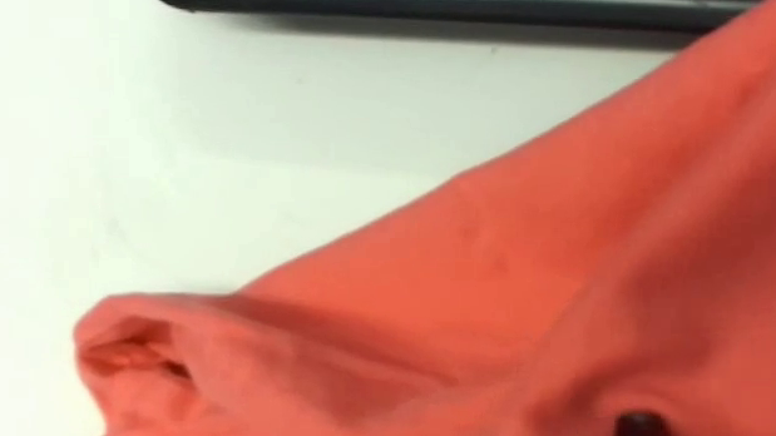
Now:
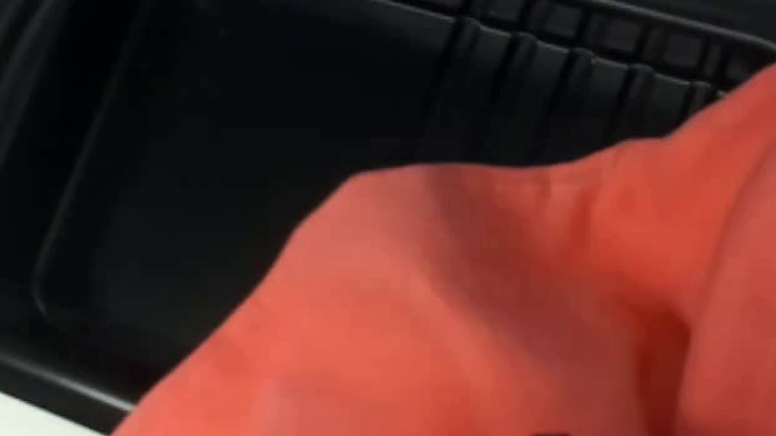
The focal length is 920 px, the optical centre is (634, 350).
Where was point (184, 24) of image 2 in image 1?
out of view
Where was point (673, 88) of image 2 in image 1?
out of view
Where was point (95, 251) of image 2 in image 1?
out of view
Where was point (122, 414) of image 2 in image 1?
out of view
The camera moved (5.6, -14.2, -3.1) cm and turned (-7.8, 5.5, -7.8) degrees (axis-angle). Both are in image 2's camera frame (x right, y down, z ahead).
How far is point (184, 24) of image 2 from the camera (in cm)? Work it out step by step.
In image 1: out of view, so can't triangulate
Depth by eye ~ 28.0 cm
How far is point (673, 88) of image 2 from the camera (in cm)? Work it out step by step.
In image 1: out of view, so can't triangulate
Depth by eye ~ 24.3 cm
